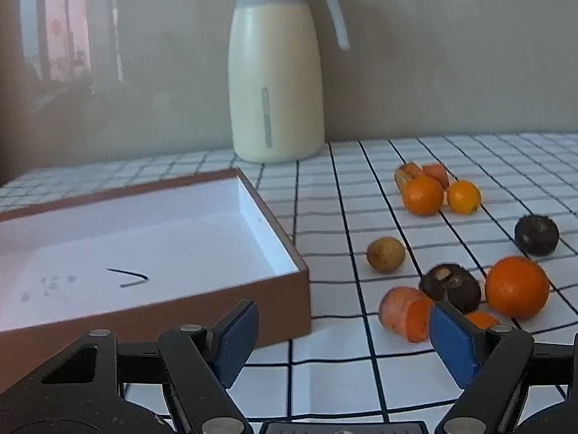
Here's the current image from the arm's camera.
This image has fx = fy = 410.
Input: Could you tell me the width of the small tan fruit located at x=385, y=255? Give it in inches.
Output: 1.1 in
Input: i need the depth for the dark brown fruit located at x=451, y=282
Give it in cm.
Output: 25.2 cm
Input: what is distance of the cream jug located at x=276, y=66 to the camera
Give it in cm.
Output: 51.2 cm
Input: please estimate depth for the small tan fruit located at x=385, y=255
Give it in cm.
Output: 30.0 cm
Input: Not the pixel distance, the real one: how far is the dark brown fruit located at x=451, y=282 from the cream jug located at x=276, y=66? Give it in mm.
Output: 383 mm
